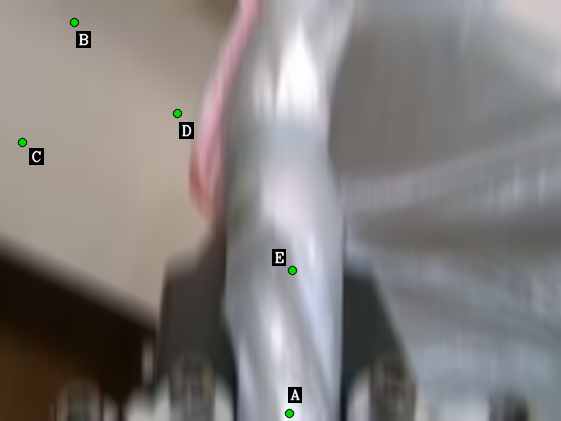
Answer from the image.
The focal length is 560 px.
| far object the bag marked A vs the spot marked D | the spot marked D |
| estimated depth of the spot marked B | 0.24 meters |
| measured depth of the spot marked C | 0.26 meters |
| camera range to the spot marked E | 0.11 meters |
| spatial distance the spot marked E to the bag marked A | 0.02 meters |
